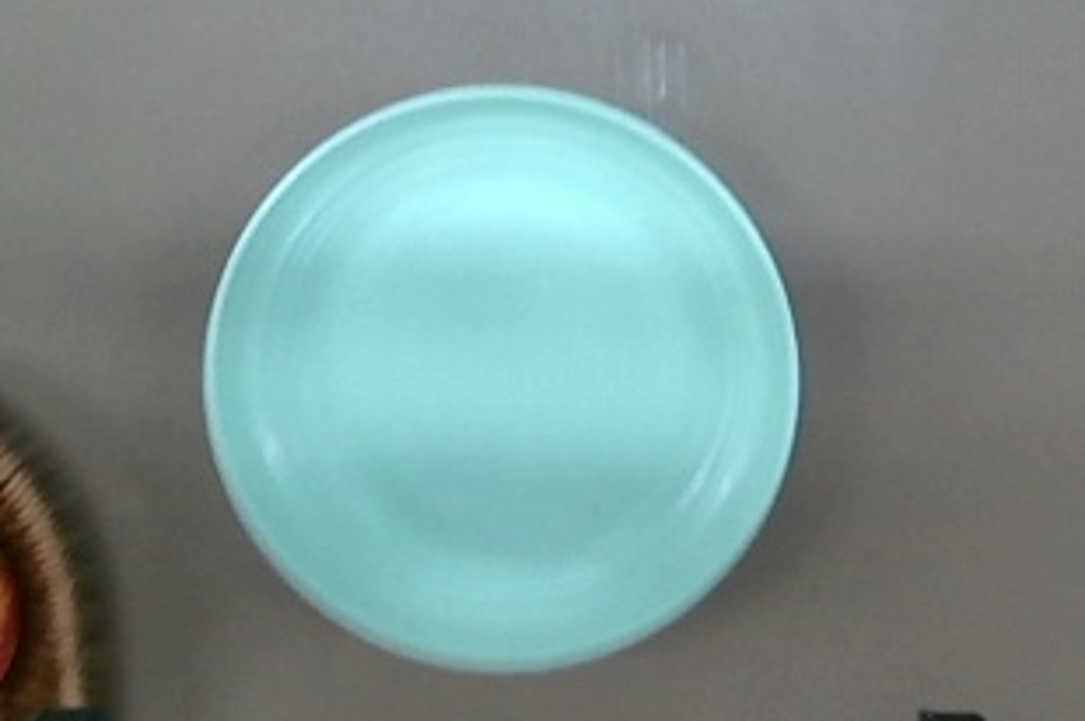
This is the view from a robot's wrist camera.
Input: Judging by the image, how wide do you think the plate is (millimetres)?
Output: 197 mm
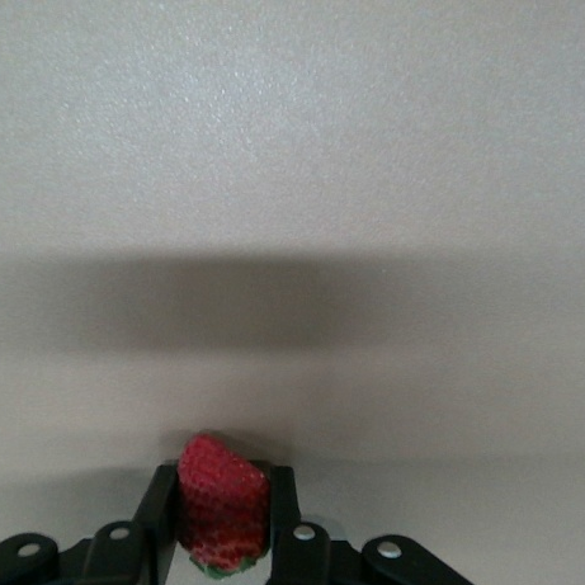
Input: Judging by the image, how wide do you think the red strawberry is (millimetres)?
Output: 25 mm
